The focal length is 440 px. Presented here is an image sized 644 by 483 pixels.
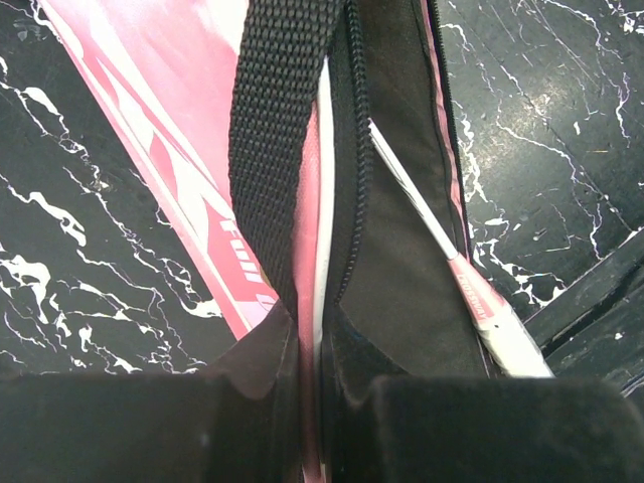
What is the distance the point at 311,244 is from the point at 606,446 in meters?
0.079

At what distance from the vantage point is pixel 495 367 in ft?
1.056

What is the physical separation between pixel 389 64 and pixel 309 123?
20.6cm

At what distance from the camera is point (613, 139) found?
30.3 centimetres

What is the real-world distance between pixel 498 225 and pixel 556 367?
0.425 ft

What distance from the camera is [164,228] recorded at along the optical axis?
1.050ft

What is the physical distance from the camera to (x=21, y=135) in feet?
1.005

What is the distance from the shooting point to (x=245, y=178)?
10.3 centimetres

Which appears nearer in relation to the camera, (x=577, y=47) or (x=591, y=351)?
(x=577, y=47)

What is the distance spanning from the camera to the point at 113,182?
313 millimetres

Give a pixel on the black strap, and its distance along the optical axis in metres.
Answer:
(276, 131), 0.096 metres

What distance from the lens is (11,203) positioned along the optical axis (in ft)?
1.041

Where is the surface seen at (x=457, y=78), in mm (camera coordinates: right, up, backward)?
(91, 109, -295)

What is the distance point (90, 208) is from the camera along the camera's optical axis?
0.317 metres

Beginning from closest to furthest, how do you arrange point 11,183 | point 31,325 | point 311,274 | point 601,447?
1. point 601,447
2. point 311,274
3. point 11,183
4. point 31,325

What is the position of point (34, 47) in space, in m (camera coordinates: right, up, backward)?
(-0.196, 0.132, -0.293)

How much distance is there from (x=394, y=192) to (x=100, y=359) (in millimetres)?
265

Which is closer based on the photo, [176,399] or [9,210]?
[176,399]
